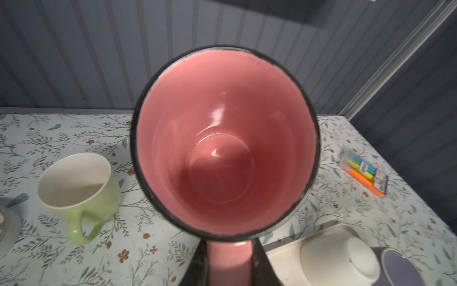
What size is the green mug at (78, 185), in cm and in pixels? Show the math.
Physical size ≈ 11.4 cm
Endpoints: (59, 160), (105, 222)
Size in pixels = √((105 - 59)² + (222 - 160)²) = 77 px
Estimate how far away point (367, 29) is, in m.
0.482
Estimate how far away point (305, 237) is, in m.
0.336
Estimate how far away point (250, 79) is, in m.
0.096
